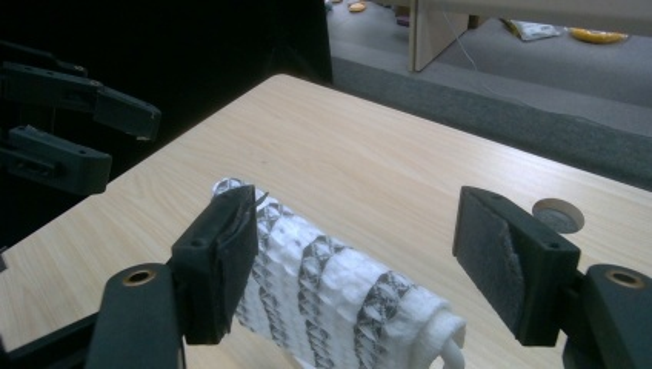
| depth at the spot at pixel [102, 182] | 167 millimetres |
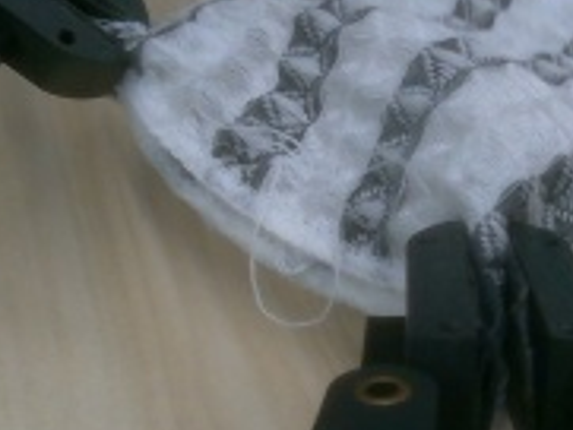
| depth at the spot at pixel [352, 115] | 142 millimetres |
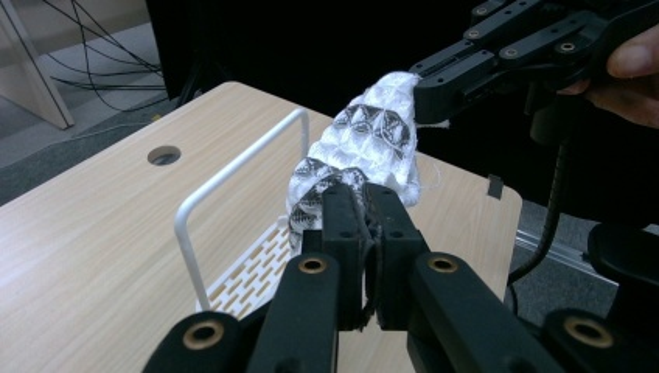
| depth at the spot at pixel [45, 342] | 322 millimetres |
